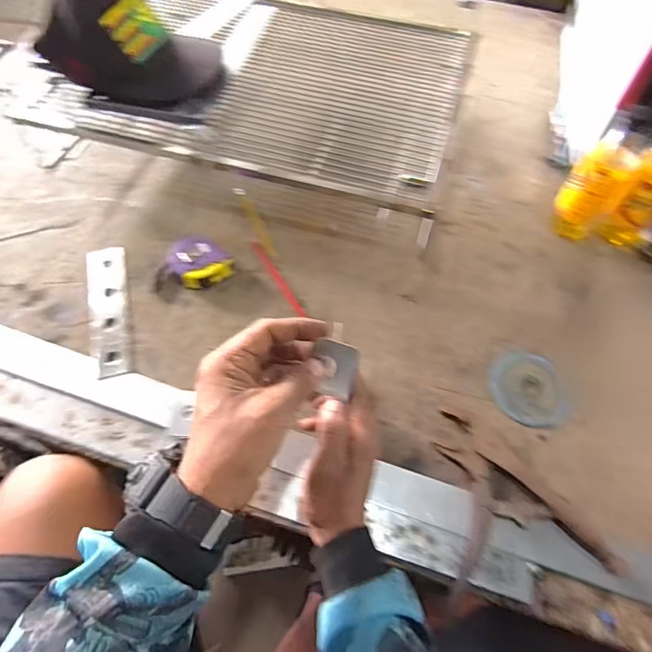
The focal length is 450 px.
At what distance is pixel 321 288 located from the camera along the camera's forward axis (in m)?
0.604

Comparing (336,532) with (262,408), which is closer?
(262,408)

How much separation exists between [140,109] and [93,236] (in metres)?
0.192

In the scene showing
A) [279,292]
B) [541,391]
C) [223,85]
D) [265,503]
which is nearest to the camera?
[265,503]

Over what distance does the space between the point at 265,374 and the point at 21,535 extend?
0.976 ft

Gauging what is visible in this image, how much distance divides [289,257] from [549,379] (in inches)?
14.46

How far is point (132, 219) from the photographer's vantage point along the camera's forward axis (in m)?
0.665

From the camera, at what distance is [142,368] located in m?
0.542

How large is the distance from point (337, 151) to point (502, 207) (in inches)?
10.58

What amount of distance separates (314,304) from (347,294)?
0.150ft

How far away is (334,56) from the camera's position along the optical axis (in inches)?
29.53

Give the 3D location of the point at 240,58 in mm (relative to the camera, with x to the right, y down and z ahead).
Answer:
(-135, -420, 708)

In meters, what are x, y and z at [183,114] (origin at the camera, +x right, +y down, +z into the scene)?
(-0.202, -0.299, 0.637)

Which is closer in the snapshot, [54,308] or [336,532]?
[336,532]

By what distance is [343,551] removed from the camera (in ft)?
1.227

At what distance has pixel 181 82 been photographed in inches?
24.72

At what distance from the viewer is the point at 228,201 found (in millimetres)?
676

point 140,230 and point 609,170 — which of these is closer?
point 609,170

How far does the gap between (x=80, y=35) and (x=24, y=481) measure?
1.781ft

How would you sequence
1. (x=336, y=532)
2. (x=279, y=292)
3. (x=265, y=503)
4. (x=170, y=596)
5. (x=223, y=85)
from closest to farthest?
(x=170, y=596) → (x=336, y=532) → (x=265, y=503) → (x=279, y=292) → (x=223, y=85)

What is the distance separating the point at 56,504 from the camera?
451 mm

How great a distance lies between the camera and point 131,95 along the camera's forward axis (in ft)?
1.983

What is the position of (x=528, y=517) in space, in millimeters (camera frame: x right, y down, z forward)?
(206, 194, 456)
